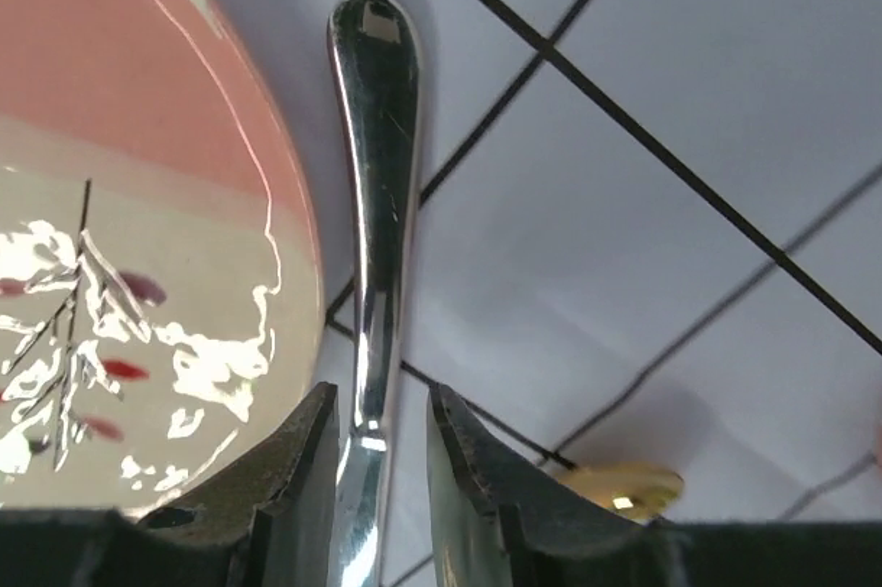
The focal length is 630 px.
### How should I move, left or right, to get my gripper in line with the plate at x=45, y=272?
Left

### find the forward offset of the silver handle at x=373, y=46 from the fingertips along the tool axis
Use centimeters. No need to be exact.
About 4 cm

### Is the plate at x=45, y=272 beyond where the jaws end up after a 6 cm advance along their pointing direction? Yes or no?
No

